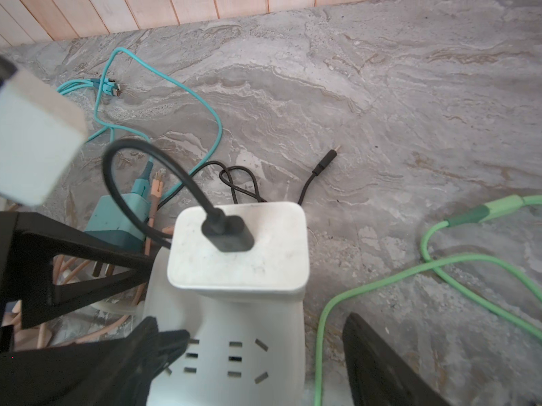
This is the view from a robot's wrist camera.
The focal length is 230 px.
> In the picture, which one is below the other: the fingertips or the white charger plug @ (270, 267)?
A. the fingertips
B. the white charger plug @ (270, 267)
A
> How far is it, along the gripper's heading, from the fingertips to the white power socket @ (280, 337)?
1.5 centimeters
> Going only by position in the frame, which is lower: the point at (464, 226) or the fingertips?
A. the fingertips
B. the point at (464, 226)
A
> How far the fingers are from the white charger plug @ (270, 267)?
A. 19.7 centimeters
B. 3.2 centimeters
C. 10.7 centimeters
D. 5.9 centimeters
B
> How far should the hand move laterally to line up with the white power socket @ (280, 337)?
2.0 centimeters to the right
